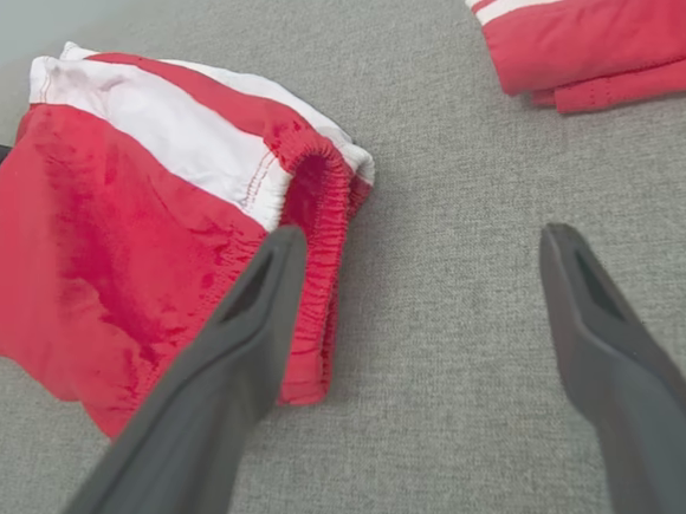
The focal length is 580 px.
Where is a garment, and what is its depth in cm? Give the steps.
Location: (97, 240)
Edges: (102, 430), (181, 62)
Size in pixels = √((181 − 102)² + (430 − 62)²) = 376 px
True size ≈ 14.5 cm
Depth = focal length × true size / size in pixels = 580 × 14.5 / 376 = 22.4 cm
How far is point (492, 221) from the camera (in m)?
0.195
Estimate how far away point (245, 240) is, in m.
0.190
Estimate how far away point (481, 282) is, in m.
0.186
